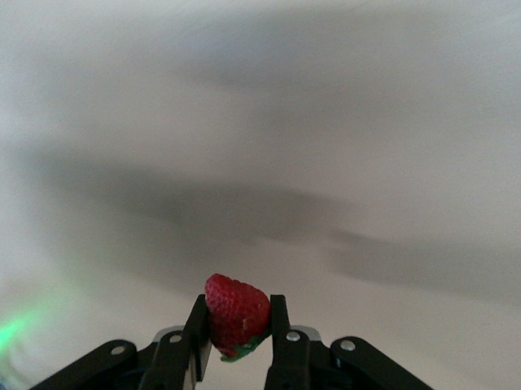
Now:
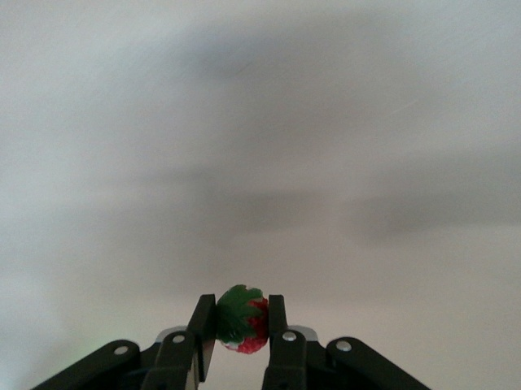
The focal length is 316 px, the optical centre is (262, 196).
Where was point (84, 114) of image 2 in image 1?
[125, 12]
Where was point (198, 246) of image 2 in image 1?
[217, 218]
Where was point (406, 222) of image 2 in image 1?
[502, 264]
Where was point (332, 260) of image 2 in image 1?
[381, 281]
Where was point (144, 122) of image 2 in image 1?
[202, 42]
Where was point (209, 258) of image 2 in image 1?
[226, 236]
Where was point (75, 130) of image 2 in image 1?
[108, 30]
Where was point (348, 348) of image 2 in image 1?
on the gripper
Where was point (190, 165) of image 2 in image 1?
[243, 115]
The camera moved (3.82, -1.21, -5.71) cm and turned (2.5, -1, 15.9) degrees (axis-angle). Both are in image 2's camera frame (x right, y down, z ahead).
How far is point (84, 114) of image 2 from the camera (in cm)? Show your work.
In image 1: (125, 12)
Lens distortion: small
With the camera's turn undone = (125, 12) rotated by (-2.5, 1, -15.9) degrees = (92, 73)
Disparity in y = 73 − 114 = -41 px
Pixels from centre = 73 − 196 = -123 px
Depth = (focal length × move down − pixels from centre × move ahead) / disparity = (316 × (-1.21) − (-123) × (-5.71)) / (-41) = (-382.36 − 702.33) / (-41) = -1084.69 / (-41) = 26.5 cm
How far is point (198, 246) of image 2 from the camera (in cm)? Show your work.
In image 1: (217, 218)
Lens distortion: small
With the camera's turn undone = (217, 218) rotated by (-2.5, 1, -15.9) degrees = (232, 242)
Disparity in x = 232 − 198 = 34 px
Pixels from centre = 232 − 262 = -30 px
Depth = (focal length × move right − pixels from centre × move ahead) / disparity = (316 × 3.82 − (-30) × (-5.71)) / 34 = (1207.12 − 171.3) / 34 = 1035.82 / 34 = 30.5 cm
